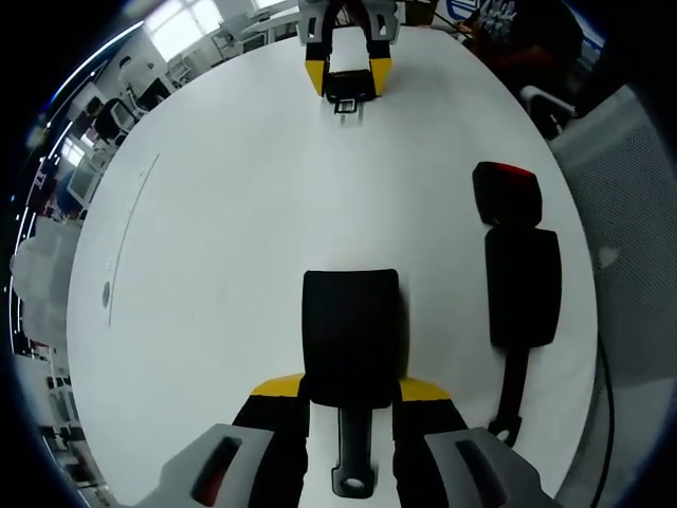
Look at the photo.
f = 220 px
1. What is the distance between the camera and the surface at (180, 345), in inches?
6.2 in
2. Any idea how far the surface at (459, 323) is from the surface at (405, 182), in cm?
11.4 cm
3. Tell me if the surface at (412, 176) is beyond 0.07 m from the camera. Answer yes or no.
yes
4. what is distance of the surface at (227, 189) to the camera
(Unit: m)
0.190 m
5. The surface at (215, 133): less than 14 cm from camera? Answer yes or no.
no
